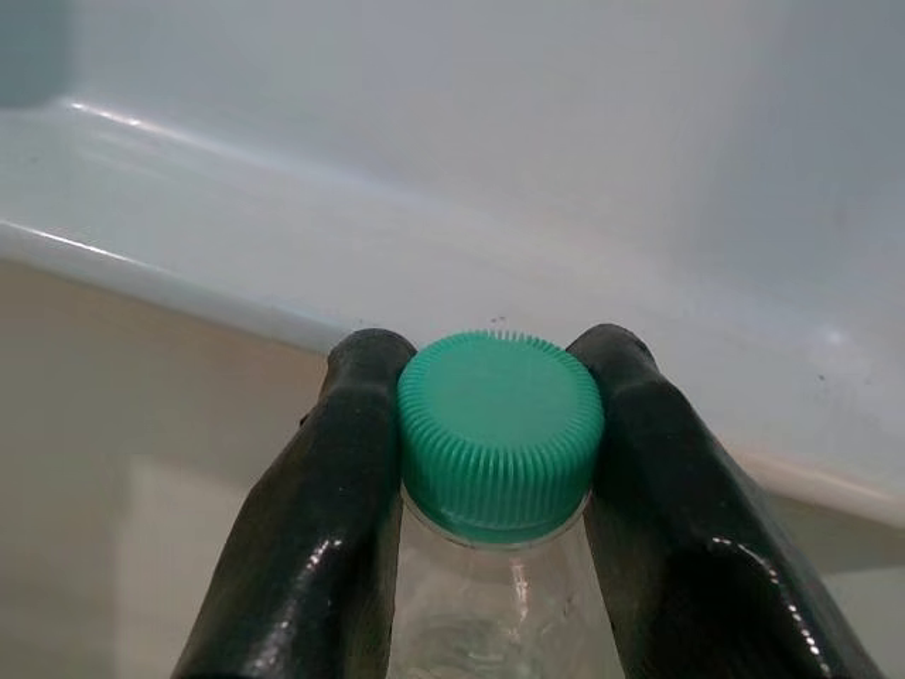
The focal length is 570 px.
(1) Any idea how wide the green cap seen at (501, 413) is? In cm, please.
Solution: Approximately 2.7cm.
